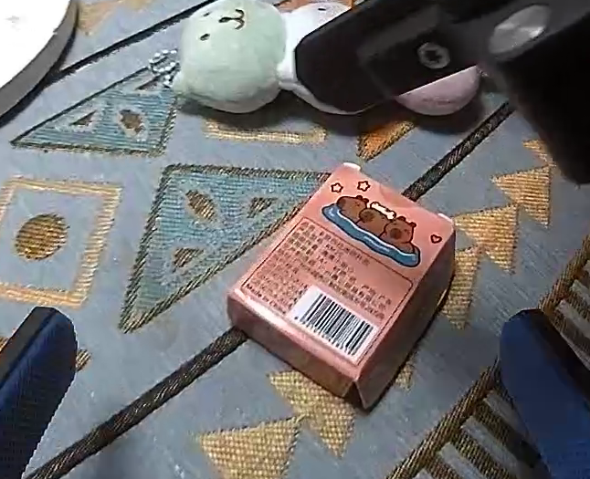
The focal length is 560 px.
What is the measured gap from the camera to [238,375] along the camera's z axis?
0.498 feet

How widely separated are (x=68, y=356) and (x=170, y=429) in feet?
0.135

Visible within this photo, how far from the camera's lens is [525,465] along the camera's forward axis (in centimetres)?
14.2

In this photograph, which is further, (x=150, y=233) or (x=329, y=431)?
(x=150, y=233)

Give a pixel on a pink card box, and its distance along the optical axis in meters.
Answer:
[345, 279], 0.148 meters

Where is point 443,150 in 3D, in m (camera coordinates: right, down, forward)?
(0.055, -0.032, 0.202)

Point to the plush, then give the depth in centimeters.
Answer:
(236,51), 18.3 centimeters

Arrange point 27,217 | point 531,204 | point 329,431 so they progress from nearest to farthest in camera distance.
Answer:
point 329,431 < point 27,217 < point 531,204

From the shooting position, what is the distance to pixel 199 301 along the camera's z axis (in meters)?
0.163

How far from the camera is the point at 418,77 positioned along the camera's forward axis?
0.288 ft

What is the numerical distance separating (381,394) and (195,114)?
4.67 inches

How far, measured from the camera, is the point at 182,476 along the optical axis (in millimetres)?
136

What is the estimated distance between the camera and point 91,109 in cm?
19.8

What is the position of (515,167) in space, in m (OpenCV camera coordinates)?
(0.084, -0.026, 0.201)

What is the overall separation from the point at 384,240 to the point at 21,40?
15.9 centimetres

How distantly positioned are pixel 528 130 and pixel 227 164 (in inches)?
4.80

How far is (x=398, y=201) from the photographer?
6.40 inches

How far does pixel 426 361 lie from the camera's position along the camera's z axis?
0.158m

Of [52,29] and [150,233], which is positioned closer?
[150,233]
